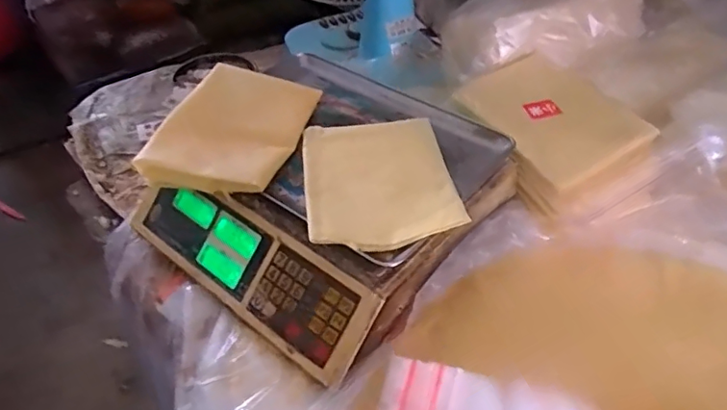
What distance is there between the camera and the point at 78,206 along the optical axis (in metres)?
0.793

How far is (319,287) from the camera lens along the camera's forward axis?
52.0cm

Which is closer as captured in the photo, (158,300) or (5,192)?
(158,300)

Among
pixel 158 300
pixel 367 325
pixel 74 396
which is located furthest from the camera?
pixel 74 396

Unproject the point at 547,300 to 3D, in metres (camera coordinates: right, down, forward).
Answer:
(0.199, 0.103, 0.593)

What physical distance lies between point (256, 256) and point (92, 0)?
1.295 meters

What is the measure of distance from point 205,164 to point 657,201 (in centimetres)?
51.8

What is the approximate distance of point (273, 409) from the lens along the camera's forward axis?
19.44 inches

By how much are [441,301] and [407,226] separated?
10.6 centimetres

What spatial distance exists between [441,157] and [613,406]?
0.301m

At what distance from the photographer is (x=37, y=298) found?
3.692 feet

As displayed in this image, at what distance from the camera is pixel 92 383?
104.1 centimetres

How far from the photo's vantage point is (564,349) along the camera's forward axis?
57.1cm

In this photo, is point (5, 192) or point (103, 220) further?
point (5, 192)

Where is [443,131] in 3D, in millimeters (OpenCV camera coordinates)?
(93, -85, 636)

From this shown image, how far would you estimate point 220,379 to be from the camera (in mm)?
520

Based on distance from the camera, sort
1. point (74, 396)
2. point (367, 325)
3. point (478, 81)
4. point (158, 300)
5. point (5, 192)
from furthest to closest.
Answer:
1. point (5, 192)
2. point (74, 396)
3. point (478, 81)
4. point (158, 300)
5. point (367, 325)

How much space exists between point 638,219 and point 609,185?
0.227ft

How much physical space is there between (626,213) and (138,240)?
0.581m

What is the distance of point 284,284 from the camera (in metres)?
0.540

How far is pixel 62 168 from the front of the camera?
137.6 centimetres

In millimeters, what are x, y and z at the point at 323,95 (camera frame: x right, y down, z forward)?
(-50, -135, 681)
